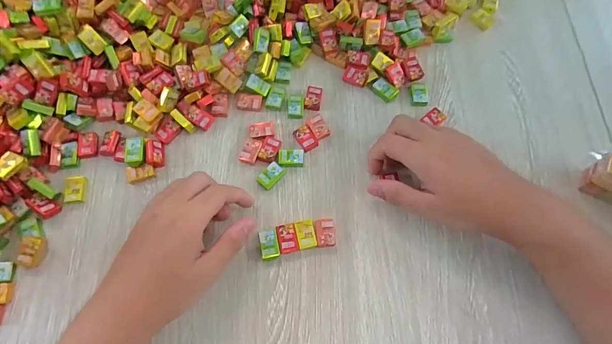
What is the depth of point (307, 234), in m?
0.331
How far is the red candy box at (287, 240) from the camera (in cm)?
33.4
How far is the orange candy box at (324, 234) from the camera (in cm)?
33.6
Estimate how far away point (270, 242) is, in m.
0.328
